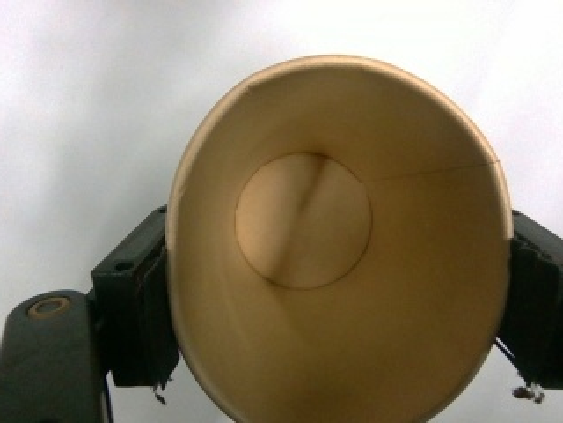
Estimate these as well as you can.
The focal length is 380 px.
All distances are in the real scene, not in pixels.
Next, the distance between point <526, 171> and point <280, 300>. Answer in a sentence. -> In the real scene, point <526, 171> and point <280, 300> are separated by 13.2 cm, point to point.
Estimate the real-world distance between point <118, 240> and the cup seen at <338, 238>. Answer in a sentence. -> The estimated distance from the cup seen at <338, 238> to point <118, 240> is 9.3 cm.
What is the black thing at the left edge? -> It is one of the gripper's fingers.
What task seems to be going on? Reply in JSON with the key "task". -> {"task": "gripping a paper cup"}
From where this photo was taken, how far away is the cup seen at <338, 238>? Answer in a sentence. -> Measured from the camera, the cup seen at <338, 238> is 14.4 cm away.
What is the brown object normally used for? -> It is normally used for holding drinks.
